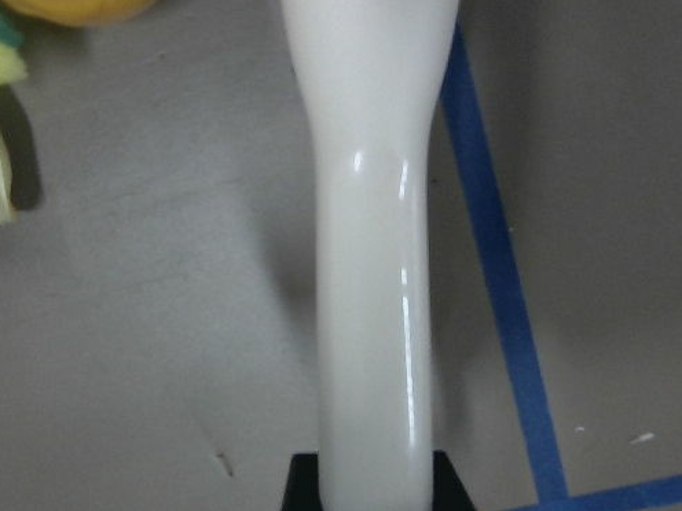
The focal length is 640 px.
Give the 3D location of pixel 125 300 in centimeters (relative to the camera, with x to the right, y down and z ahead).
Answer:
(-6.8, 1.4, 20.0)

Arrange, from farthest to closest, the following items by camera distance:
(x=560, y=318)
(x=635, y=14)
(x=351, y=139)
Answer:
(x=560, y=318) > (x=635, y=14) > (x=351, y=139)

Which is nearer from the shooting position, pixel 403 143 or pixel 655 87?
pixel 403 143

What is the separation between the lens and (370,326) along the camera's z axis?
4.83 inches

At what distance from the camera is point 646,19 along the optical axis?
0.578ft

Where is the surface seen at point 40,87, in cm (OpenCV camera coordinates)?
(-8.8, -4.9, 18.5)

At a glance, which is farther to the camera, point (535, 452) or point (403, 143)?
point (535, 452)

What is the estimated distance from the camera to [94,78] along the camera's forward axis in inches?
7.25

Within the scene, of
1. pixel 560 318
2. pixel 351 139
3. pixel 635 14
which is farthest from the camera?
pixel 560 318

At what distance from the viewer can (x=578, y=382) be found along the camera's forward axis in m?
0.201

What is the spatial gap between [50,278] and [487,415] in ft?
0.477

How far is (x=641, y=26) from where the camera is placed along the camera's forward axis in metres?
0.177

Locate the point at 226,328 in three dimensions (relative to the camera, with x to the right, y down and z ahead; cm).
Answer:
(-3.6, 2.3, 20.1)

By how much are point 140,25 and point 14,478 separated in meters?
0.157

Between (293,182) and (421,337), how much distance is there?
0.264 ft

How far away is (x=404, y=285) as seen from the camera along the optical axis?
12.3 centimetres

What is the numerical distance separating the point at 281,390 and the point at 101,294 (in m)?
0.065

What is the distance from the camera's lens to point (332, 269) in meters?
0.124

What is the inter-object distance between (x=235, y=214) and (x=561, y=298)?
0.102 m

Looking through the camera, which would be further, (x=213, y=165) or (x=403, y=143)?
(x=213, y=165)

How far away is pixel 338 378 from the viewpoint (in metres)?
0.123

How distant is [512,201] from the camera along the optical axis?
0.619 feet

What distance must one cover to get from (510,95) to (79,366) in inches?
6.21
